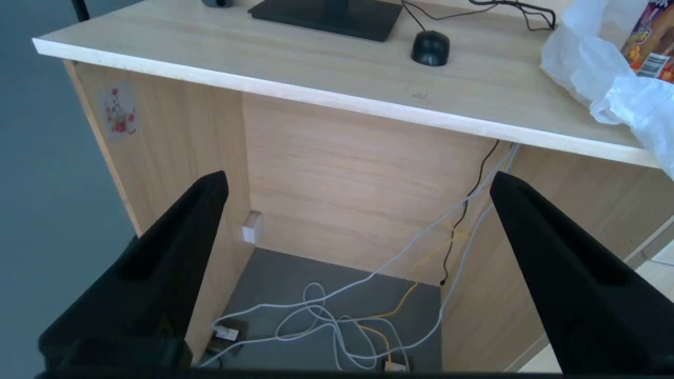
### Which is the more distant of point 357,204 and point 442,75?
Point 357,204.

### what is distance of point 631,311 to the camera
0.077 metres.

### In three-dimensional space, how far apart are point 357,204 and point 442,75?
0.665 metres.

### Point 284,316 or point 480,256: which one is nearer the camera?
Point 480,256.

### depth from camera for point 639,137
0.339 metres.

### What distance separates point 280,126 from the camera?
0.929 metres.

